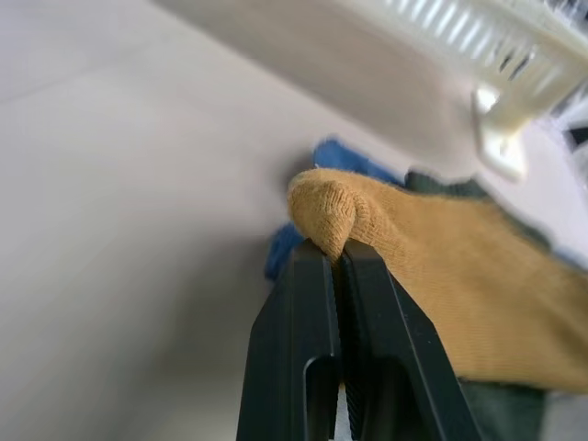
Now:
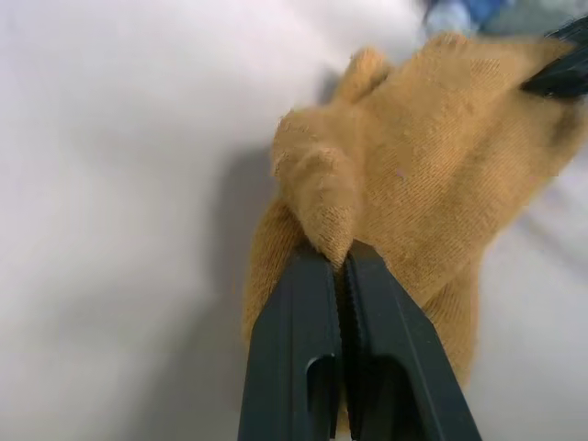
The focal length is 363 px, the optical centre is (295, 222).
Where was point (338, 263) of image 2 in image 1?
moved
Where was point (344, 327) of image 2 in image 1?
on the gripper
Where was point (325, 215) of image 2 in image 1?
moved
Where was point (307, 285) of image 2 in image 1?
on the gripper
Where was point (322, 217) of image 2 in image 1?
moved
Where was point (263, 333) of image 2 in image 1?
on the gripper
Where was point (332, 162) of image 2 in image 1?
moved
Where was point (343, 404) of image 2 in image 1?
on the gripper
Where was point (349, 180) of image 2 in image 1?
moved
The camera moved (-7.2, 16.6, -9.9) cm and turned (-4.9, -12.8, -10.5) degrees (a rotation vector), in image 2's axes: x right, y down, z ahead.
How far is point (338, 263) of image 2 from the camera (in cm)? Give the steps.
In image 1: it moved, so can't triangulate
Depth by eye ≈ 7.8 cm
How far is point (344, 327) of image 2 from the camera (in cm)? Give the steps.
In image 1: it moves with the camera, so can't triangulate
Depth by eye ≈ 7.3 cm
